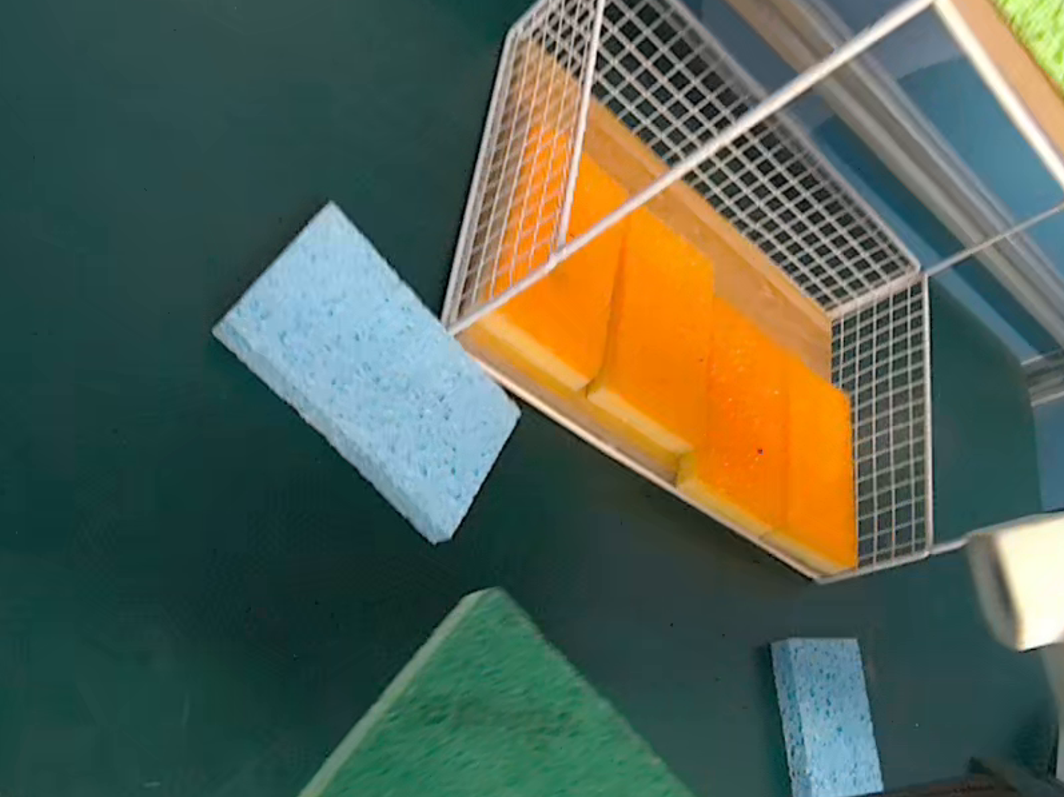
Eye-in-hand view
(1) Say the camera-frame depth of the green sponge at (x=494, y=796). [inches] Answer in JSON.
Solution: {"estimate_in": 9.4}
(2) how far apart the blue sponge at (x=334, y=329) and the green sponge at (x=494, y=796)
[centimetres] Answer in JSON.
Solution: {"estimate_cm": 18.3}
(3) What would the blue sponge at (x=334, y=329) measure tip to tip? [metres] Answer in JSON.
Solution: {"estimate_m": 0.114}
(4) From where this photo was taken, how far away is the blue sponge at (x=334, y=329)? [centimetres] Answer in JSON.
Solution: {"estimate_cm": 34.6}
